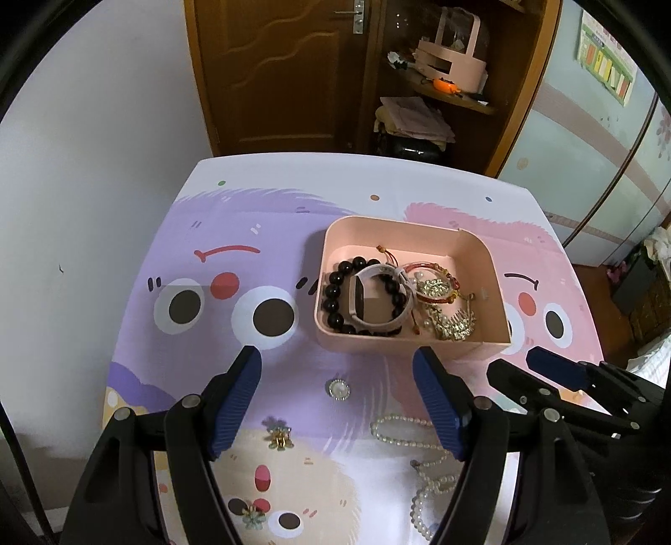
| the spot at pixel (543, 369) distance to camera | 13.3 cm |
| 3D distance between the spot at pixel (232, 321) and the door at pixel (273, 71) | 128.4 cm |
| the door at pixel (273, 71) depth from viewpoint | 91.6 cm |
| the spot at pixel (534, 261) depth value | 30.6 cm |
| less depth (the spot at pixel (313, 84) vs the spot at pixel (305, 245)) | the spot at pixel (305, 245) |
